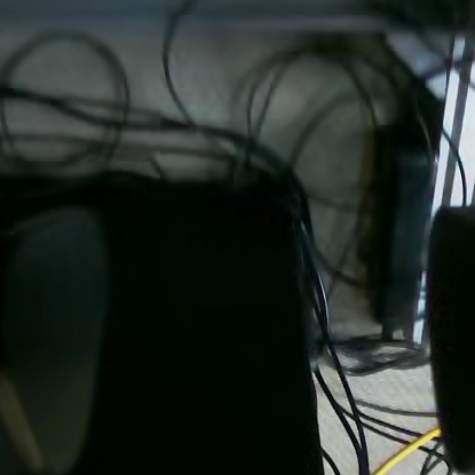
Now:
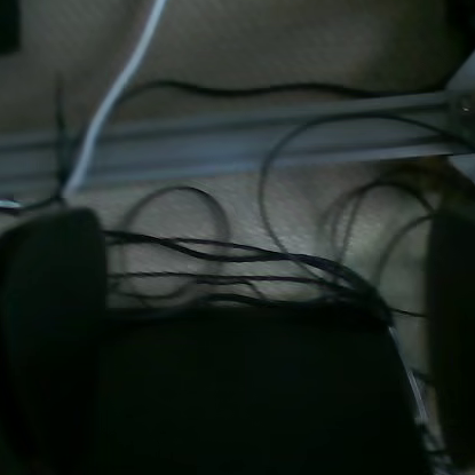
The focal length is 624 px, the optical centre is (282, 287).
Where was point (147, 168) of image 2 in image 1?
[24, 11]
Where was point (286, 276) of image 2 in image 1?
[193, 149]
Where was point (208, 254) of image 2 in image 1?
[105, 119]
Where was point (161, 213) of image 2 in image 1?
[47, 65]
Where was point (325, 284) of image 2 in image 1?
[237, 162]
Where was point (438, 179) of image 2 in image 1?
[371, 49]
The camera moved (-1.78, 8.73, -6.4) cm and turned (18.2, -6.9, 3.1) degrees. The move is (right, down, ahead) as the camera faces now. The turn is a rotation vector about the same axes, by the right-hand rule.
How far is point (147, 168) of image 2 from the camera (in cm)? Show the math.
In image 1: (24, 11)
Lens distortion: small
With the camera's turn undone = (24, 11) rotated by (-18.2, 6.9, -3.1) degrees = (117, 242)
Parallax in y = 242 - 168 = 74 px
Pixels from centre = 242 - 287 = -45 px
Depth = (focal length · move down - pixels from centre · move ahead) / parallax = (624 · 8.73 - (-45) · (-6.4)) / 74 = (5447.52 - 288) / 74 = 5159.52 / 74 = 69.7 cm
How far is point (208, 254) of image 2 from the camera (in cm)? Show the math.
In image 1: (105, 119)
Lens distortion: small
With the camera's turn undone = (105, 119) rotated by (-18.2, 6.9, -3.1) degrees = (185, 330)
Parallax in y = 330 - 254 = 76 px
Pixels from centre = 330 - 287 = 43 px
Depth = (focal length · move down - pixels from centre · move ahead) / parallax = (624 · 8.73 - 43 · (-6.4)) / 76 = (5447.52 - (-275.2)) / 76 = 5722.72 / 76 = 75.3 cm
